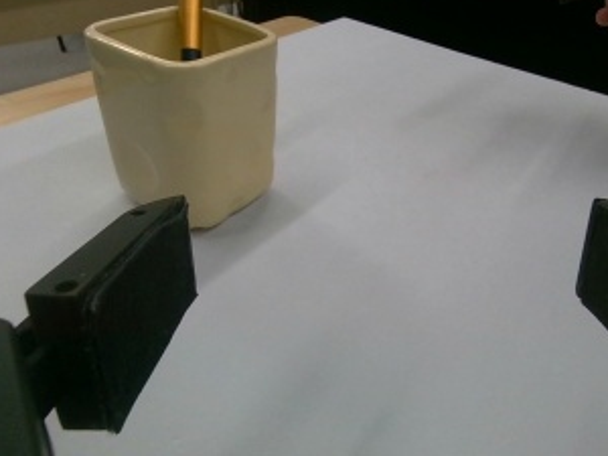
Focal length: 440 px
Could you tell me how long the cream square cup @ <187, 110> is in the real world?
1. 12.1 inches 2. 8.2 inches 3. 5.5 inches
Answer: 3.
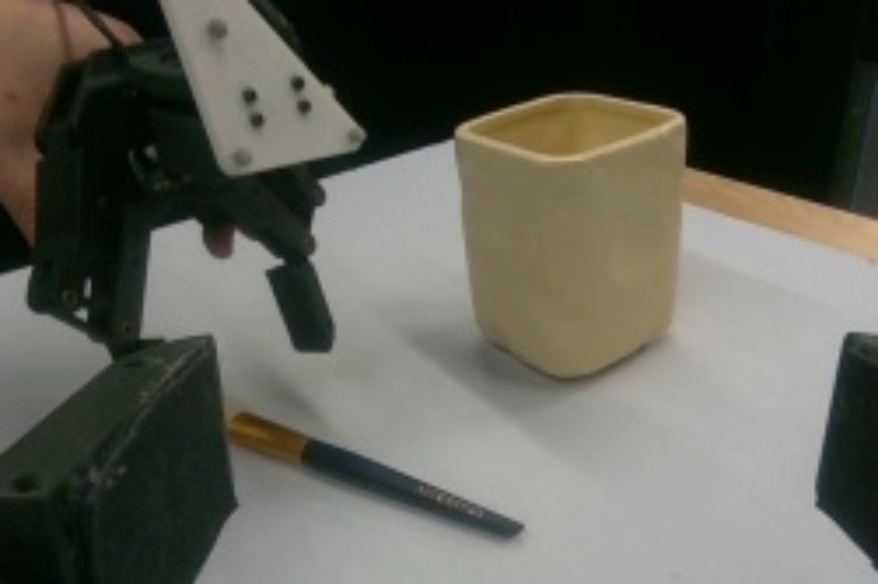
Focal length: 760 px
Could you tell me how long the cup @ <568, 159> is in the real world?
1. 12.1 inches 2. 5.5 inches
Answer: 2.
